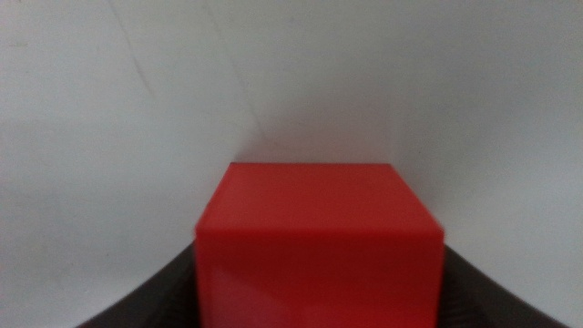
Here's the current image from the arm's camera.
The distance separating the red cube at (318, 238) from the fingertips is 3.6 cm.
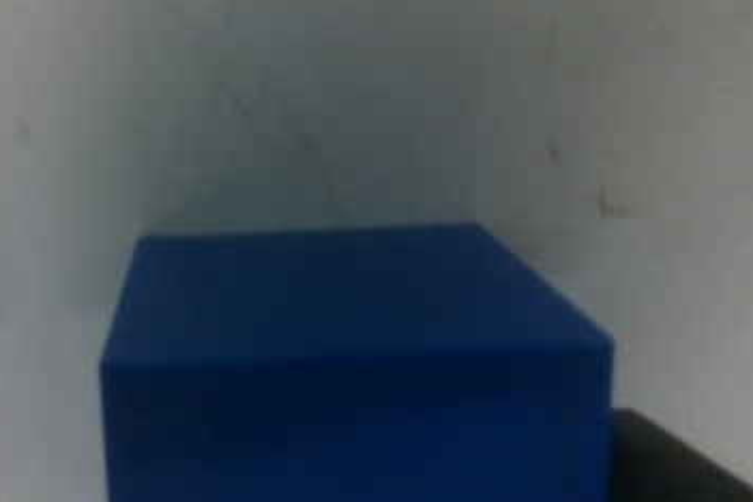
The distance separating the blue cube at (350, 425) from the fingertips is 2.5 cm.
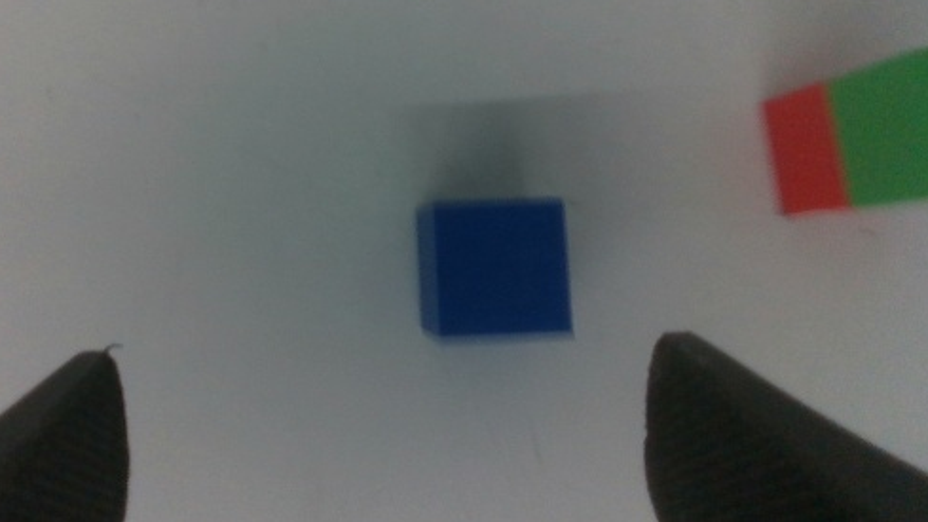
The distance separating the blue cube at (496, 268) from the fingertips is 21.0 cm.
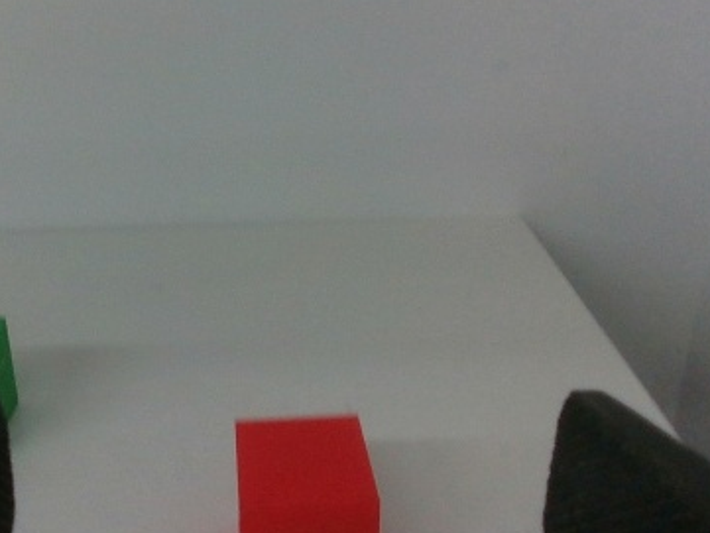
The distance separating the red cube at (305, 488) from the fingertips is 20.9 cm.
